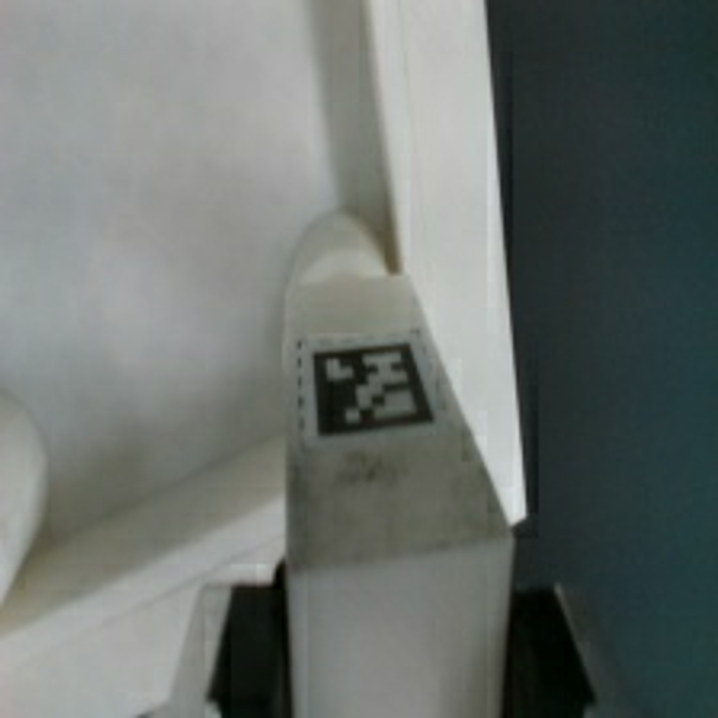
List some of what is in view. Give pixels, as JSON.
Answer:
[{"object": "leg", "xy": [379, 418]}]

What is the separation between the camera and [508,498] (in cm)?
15.3

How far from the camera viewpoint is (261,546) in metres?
0.151

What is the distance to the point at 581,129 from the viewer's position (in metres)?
0.161

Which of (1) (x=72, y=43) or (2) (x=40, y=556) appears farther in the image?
(2) (x=40, y=556)

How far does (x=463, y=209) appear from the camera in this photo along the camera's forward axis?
0.441 ft

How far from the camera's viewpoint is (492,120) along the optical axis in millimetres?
130

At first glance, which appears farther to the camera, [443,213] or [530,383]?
[530,383]

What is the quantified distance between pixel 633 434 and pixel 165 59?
0.565 feet

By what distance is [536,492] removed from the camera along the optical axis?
18.6 centimetres

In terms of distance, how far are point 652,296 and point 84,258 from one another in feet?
0.607

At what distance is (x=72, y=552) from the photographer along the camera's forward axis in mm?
162

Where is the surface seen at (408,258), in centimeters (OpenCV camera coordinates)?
(1.2, -1.4, 13.7)

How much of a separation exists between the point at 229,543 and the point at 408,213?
0.075m

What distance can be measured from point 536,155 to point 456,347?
0.161 feet

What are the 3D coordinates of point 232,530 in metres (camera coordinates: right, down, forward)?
(-0.039, 0.029, 0.149)

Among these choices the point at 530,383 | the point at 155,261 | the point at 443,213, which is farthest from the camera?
the point at 530,383

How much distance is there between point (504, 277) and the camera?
0.457 feet
